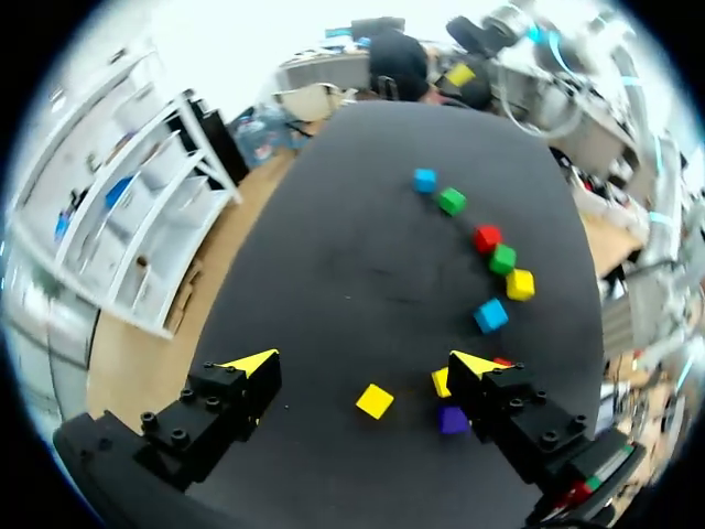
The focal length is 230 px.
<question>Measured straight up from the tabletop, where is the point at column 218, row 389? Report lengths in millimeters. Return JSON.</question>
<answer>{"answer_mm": 231}</answer>
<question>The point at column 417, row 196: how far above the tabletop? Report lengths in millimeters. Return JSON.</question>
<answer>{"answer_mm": 0}</answer>
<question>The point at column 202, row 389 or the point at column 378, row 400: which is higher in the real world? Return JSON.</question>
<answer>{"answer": "point at column 202, row 389"}</answer>
